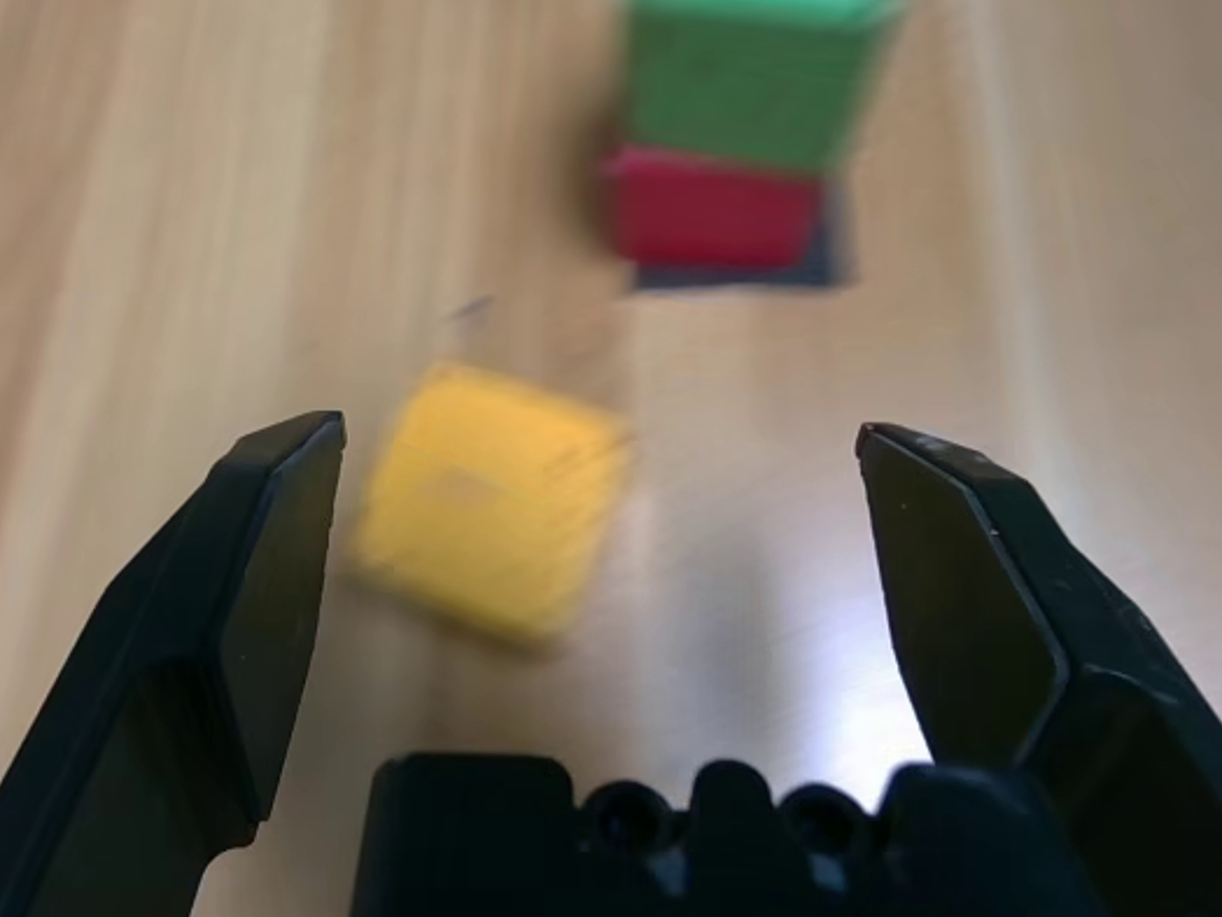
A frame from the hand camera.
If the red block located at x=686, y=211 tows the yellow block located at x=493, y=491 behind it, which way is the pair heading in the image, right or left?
right

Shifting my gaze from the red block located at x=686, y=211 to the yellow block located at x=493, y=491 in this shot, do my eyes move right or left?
left

